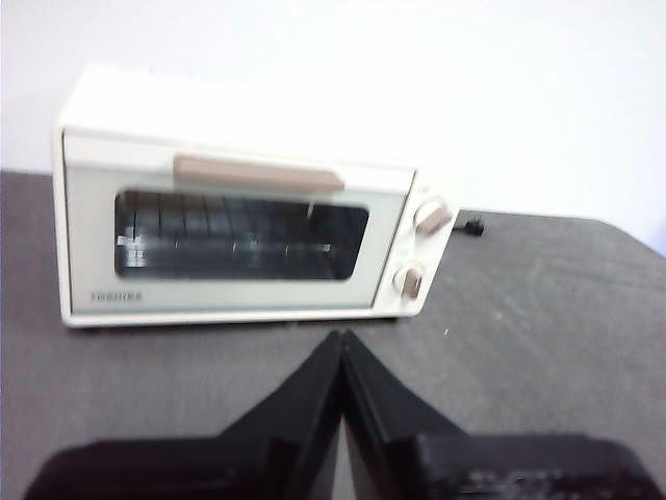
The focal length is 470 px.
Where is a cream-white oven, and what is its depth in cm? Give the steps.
Position in the image: (137, 233)
Endpoints: (55, 198), (456, 185)
Size in pixels = sqrt((456 - 55)^2 + (198 - 185)^2) = 401 px
Physical size ≈ 34.4 cm
Depth = focal length * physical size / size in pixels = 470 * 34.4 / 401 = 40.3 cm
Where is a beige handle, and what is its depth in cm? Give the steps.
Position in the image: (190, 169)
Endpoints: (174, 167), (344, 185)
Size in pixels = sqrt((344 - 174)^2 + (185 - 167)^2) = 171 px
Physical size ≈ 13.3 cm
Depth = focal length * physical size / size in pixels = 470 * 13.3 / 171 = 36.6 cm
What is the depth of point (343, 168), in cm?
41.5
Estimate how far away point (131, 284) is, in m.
0.419
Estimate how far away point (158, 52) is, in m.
0.673
